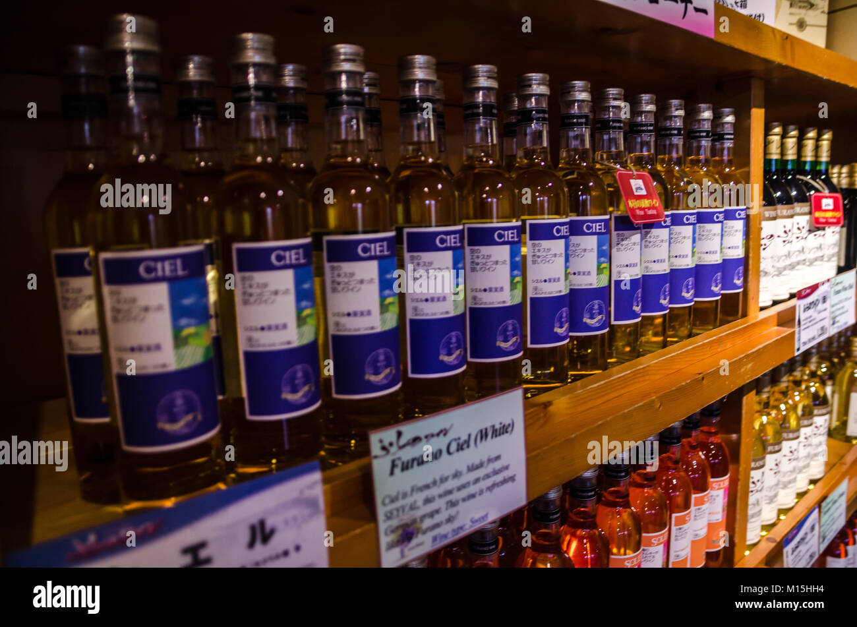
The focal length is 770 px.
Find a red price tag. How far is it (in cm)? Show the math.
Position in the image: (640, 197)
Endpoints: (625, 169), (654, 221)
Apparent size = sqrt((654 - 625)^2 + (221 - 169)^2) = 60 px
Actual size ≈ 5.9 cm
Distance from the camera = focal length * actual size / apparent size = 770 * 5.9 / 60 = 75.7 cm
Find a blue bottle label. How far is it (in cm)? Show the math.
Position in the image: (160, 348)
Endpoints: (150, 250), (171, 449)
Apparent size = sqrt((171 - 150)^2 + (449 - 250)^2) = 200 px
Actual size ≈ 11.3 cm
Distance from the camera = focal length * actual size / apparent size = 770 * 11.3 / 200 = 43.5 cm
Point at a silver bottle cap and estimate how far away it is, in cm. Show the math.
Position in the image: (133, 33)
Endpoints: (107, 31), (159, 37)
Apparent size = sqrt((159 - 107)^2 + (37 - 31)^2) = 52 px
Actual size ≈ 2.9 cm
Distance from the camera = focal length * actual size / apparent size = 770 * 2.9 / 52 = 42.9 cm
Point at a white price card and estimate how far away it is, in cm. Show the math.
Position in the image: (207, 531)
Endpoints: (7, 562), (323, 513)
Apparent size = sqrt((323 - 7)^2 + (562 - 513)^2) = 320 px
Actual size ≈ 17.2 cm
Distance from the camera = focal length * actual size / apparent size = 770 * 17.2 / 320 = 41.4 cm
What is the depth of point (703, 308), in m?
0.912
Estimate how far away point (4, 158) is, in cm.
61.8
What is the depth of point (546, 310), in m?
0.671
